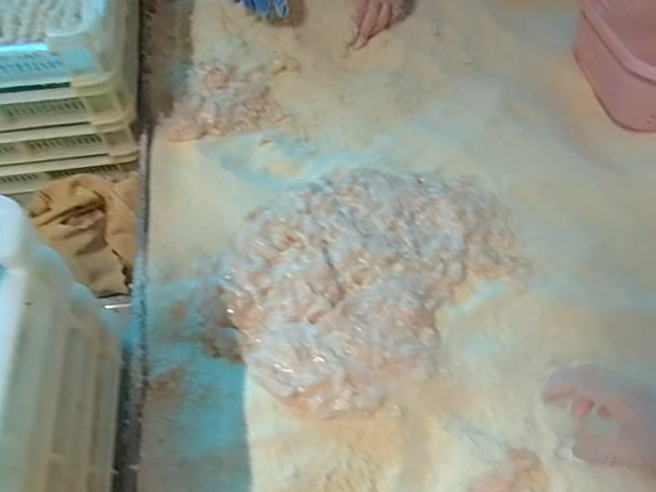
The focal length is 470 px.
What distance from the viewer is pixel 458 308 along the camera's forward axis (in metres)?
0.53

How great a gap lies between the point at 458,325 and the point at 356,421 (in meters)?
0.16

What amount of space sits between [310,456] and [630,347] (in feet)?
1.28

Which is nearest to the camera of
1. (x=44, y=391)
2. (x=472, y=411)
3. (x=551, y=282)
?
(x=44, y=391)

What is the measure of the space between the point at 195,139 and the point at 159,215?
13.0 cm

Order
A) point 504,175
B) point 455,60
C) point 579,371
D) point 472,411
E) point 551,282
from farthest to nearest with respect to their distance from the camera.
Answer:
1. point 455,60
2. point 504,175
3. point 551,282
4. point 472,411
5. point 579,371

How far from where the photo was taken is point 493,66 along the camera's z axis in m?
0.77

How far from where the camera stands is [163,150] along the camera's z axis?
2.013ft

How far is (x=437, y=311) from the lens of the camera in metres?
0.52

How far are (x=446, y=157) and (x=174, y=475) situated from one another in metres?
0.50

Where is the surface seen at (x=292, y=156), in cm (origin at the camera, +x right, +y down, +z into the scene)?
(-4.9, -12.4, 64.5)

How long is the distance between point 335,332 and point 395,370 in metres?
0.07

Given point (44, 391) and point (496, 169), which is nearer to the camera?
point (44, 391)

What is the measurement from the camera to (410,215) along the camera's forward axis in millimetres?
583

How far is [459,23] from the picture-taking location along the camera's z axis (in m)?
0.82

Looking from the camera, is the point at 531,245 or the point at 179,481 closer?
the point at 179,481

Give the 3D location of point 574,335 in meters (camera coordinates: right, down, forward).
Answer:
(0.279, 0.101, 0.528)

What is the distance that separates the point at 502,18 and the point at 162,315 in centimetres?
78.8

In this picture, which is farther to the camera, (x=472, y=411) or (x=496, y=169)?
(x=496, y=169)

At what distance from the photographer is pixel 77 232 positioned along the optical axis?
54.9cm

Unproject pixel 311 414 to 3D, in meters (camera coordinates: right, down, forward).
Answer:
(-0.015, 0.162, 0.450)

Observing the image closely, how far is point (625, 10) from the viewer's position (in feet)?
2.65

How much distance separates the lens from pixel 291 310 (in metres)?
0.49
